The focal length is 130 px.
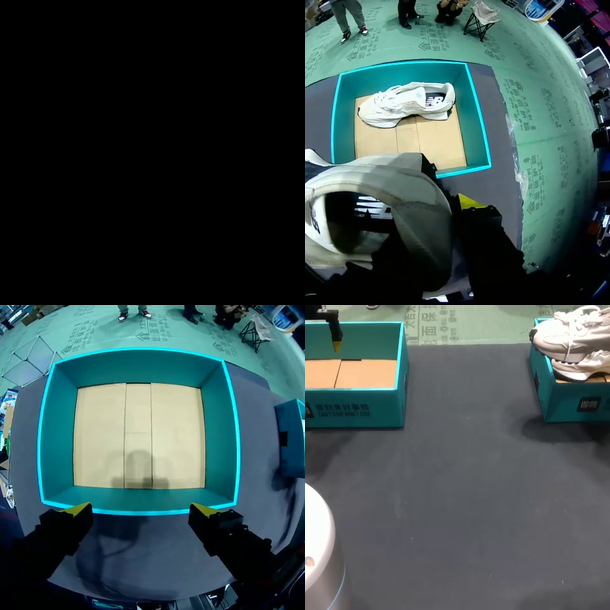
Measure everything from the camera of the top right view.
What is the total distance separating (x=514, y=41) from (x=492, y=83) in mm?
2891

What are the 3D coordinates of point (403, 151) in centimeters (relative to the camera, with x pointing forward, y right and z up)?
(38.1, -16.2, 0.2)

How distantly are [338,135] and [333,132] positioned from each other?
0.02m

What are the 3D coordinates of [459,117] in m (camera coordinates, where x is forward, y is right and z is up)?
(0.440, 0.006, 0.115)

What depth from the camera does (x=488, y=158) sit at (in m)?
0.32

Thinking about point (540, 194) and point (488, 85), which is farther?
point (540, 194)

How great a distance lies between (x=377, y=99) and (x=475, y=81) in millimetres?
390

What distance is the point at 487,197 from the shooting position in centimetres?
46.3

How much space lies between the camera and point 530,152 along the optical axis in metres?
1.60

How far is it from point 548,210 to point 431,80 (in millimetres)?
2352

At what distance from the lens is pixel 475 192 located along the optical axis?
0.45 meters

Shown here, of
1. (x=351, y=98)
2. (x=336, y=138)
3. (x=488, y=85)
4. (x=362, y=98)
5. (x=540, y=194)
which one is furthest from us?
(x=540, y=194)

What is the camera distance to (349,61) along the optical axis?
94.9cm

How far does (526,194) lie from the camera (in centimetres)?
150.7

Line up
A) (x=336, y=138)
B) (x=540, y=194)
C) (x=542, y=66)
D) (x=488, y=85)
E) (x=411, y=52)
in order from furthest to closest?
(x=542, y=66) → (x=540, y=194) → (x=411, y=52) → (x=488, y=85) → (x=336, y=138)

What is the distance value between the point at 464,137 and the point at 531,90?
2.11 m

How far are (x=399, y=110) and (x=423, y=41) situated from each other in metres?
1.74

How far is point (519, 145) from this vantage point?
155.2cm

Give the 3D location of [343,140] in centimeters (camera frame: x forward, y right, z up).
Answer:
(25.4, -29.2, 2.8)

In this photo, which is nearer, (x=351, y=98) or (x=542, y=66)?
(x=351, y=98)

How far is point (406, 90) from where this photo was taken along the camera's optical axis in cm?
31.6

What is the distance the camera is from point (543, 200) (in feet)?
5.33
